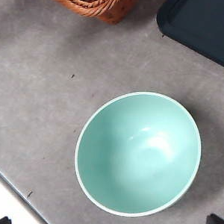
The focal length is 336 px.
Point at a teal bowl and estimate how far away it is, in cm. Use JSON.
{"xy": [136, 153], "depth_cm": 36.2}
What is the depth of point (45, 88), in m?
0.44
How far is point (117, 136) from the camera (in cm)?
36.2
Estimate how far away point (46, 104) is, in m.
0.43
